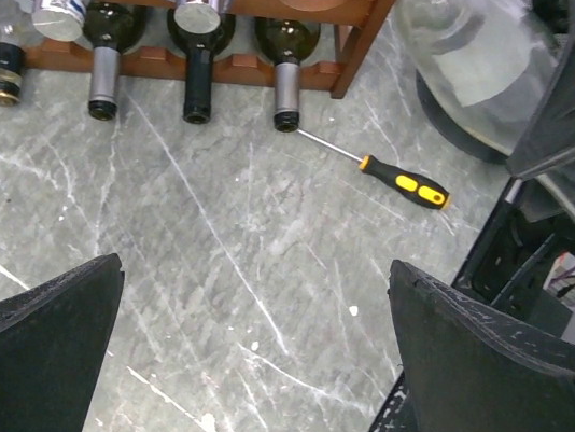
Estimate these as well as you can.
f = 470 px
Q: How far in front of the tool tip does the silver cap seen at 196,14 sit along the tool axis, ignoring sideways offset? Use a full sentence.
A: Along the gripper's pointing direction, the silver cap seen at 196,14 lies ahead of the fingertips by 258 millimetres.
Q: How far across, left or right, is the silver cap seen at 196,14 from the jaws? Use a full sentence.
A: Laterally, the silver cap seen at 196,14 lies away from the gripper tips by 55 millimetres left.
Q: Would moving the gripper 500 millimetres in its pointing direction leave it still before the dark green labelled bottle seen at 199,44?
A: No
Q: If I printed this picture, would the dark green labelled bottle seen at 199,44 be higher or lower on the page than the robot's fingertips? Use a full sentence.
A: In the picture, the dark green labelled bottle seen at 199,44 appears higher than the robot's fingertips.
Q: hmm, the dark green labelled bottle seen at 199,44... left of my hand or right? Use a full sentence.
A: Compared with the jaws, the dark green labelled bottle seen at 199,44 is off to the left.
